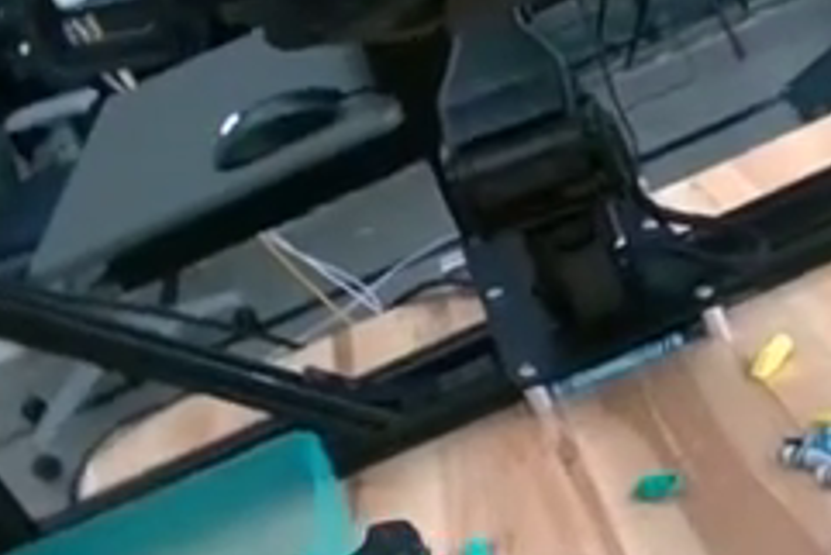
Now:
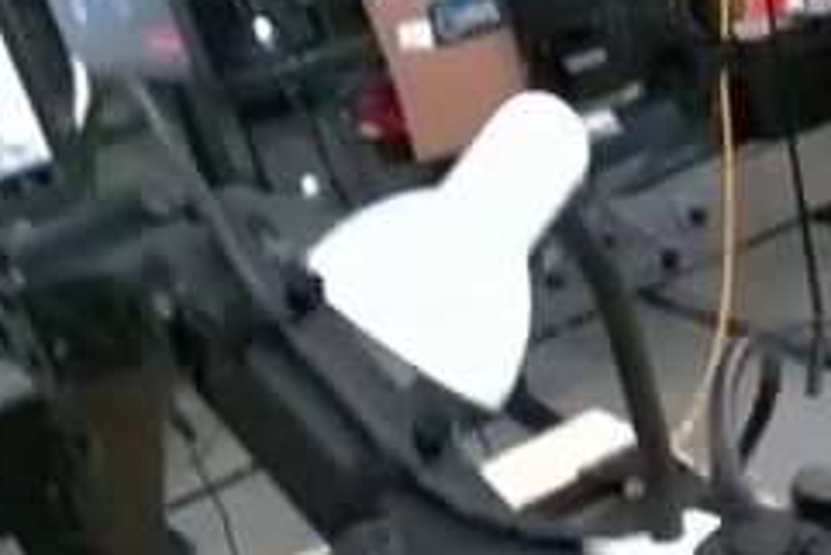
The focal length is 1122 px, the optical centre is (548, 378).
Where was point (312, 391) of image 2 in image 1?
moved
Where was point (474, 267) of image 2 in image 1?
out of view
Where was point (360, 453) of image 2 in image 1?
moved
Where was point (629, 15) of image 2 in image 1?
out of view
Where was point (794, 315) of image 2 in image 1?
out of view
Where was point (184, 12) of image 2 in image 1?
out of view
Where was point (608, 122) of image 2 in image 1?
out of view
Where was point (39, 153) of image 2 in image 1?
out of view
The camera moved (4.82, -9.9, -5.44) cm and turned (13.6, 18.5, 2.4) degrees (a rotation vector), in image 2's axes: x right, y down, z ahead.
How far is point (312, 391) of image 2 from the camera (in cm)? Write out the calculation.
In image 1: it moved, so can't triangulate
Estimated depth ~ 33.1 cm
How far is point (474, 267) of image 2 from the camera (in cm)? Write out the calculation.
In image 1: out of view, so can't triangulate
Estimated depth ~ 57.7 cm
